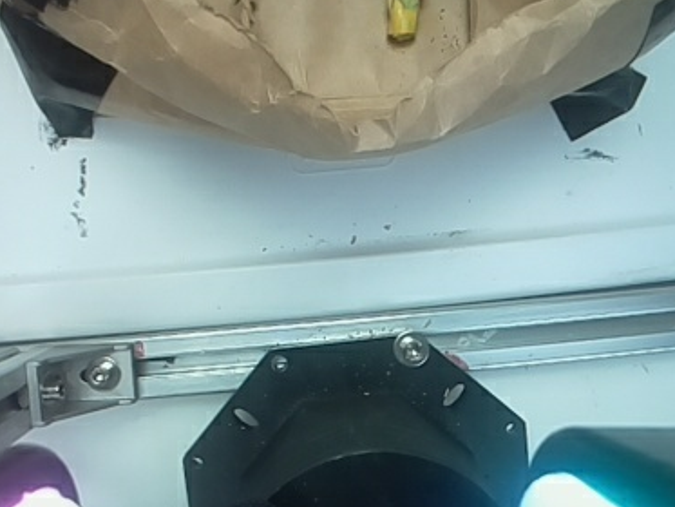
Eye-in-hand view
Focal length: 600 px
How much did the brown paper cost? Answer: Can't tell from the photo.
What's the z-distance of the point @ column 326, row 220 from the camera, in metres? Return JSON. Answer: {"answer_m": 0.283}
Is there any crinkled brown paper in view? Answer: Yes, there is crinkled brown paper at the top of the photo.
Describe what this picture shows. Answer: Crinkled brown paper with black patches at its sides sits on a white surface, with a small yellow object on it, while a metal rail, a black bolted plate and two glowing lights fill the lower part of the view.
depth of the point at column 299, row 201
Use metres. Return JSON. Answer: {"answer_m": 0.282}
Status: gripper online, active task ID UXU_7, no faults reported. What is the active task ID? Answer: The active task ID is UXU_7.
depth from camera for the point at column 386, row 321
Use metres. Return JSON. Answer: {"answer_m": 0.281}
